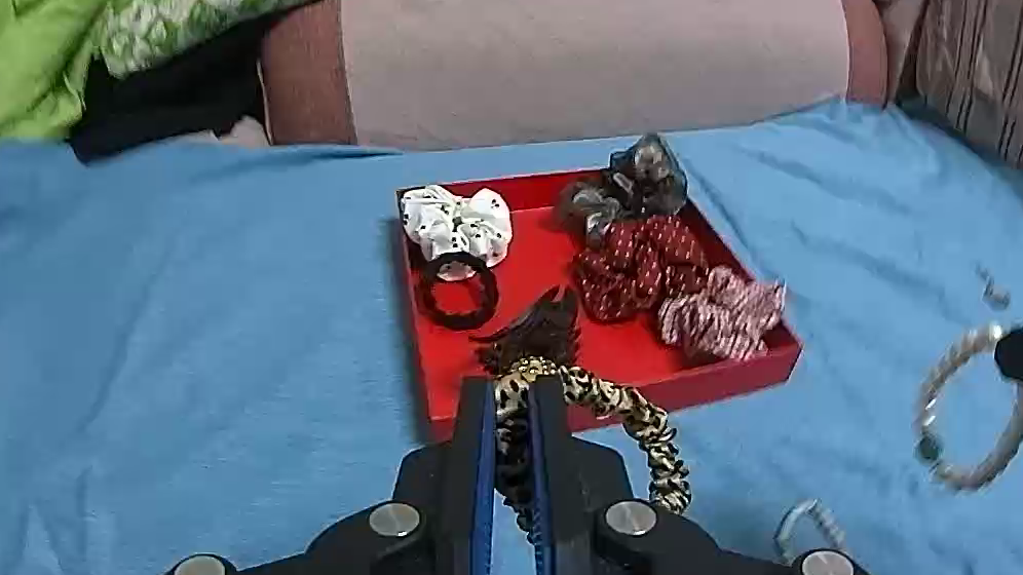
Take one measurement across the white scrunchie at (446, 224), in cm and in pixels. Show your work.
True size ≈ 8.2 cm
Edges: (403, 222), (512, 229)
Size in pixels = √((512 - 403)² + (229 - 222)²) = 109 px
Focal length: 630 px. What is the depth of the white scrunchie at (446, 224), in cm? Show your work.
Depth = focal length · true size / size in pixels = 630 · 8.2 / 109 = 47.4 cm
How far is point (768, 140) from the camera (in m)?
0.673
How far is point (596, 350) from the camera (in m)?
0.407
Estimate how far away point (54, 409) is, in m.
0.326
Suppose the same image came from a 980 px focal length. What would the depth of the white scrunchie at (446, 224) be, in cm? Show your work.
Depth = focal length · true size / size in pixels = 980 · 8.2 / 109 = 73.7 cm
